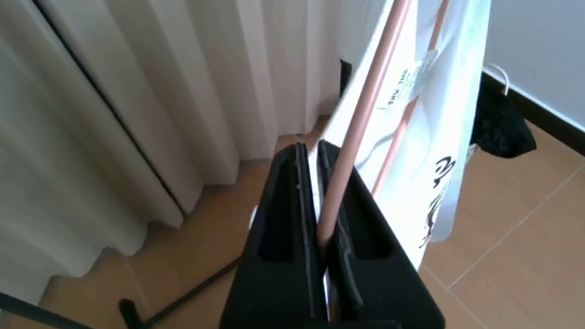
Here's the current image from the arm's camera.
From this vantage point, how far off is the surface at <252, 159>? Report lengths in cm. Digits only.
144.3
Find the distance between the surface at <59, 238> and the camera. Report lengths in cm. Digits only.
105.8
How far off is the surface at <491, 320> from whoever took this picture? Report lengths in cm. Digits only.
107.7
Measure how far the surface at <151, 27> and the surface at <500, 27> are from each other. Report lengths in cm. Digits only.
155.2
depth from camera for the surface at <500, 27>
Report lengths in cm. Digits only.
162.6
